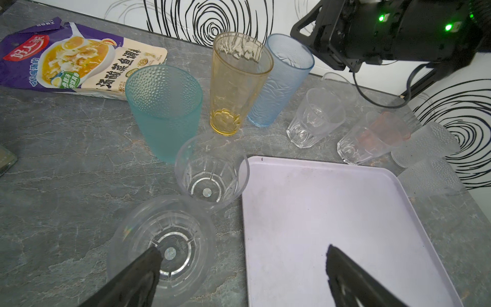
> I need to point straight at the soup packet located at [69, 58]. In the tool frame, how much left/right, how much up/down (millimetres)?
It's 289 millimetres left and 94 millimetres up.
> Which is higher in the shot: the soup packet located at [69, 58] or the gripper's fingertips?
The soup packet located at [69, 58] is higher in the shot.
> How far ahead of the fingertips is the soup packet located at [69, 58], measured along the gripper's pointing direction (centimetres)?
That'd be 26.0 centimetres.
